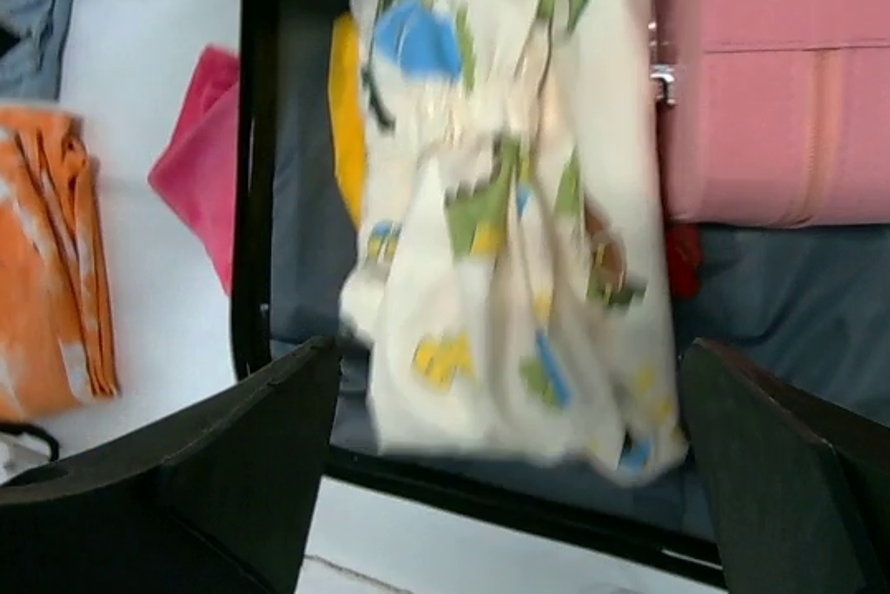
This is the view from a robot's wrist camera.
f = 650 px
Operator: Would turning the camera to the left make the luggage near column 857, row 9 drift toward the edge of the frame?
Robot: yes
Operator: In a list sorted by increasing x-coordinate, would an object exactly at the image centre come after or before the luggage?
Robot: before
